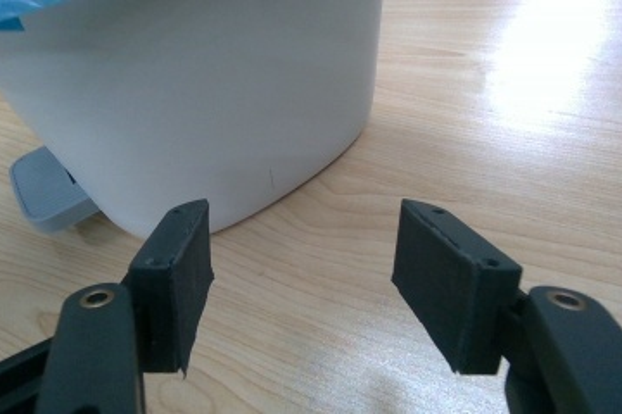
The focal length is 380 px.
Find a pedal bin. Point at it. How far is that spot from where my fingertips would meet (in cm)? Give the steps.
Where the fingertips would meet: pixel (300, 228), depth ≈ 11.2 cm
Pedal bin: pixel (190, 104), depth ≈ 13.8 cm
Ahead = object depth − fingertip depth = 13.8 − 11.2 = 2.6 cm
Right of the fingertips ≈ -3.8 cm
Down from the fingertips ≈ -4.4 cm
Distance = √(ahead² + right² + down²) = √(2.6² + (-3.8)² + (-4.4)²) = 6.4 cm
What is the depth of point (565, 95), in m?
0.22
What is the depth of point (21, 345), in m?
0.17
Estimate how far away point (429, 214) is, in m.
0.09
